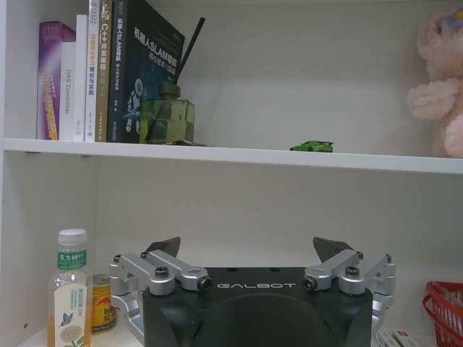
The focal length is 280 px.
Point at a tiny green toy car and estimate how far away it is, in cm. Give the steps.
Location: (311, 146)
Edges: (295, 146), (333, 146)
Span in the image = 333 - 295 = 38 px
Real span: about 6.1 cm
Distance from the camera = focal length * real span / span in the image = 280 * 6.1 / 38 = 44.9 cm
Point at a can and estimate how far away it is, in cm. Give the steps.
Location: (105, 316)
Edges: (104, 274), (104, 330)
Span in the image = 330 - 274 = 56 px
Real span: about 10.0 cm
Distance from the camera = focal length * real span / span in the image = 280 * 10.0 / 56 = 50.0 cm
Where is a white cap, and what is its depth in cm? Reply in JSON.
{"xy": [71, 238], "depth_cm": 43.9}
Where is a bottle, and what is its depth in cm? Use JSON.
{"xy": [69, 298], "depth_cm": 42.7}
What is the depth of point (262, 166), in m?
0.61
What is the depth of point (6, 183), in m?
0.43
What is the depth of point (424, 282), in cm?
57.0
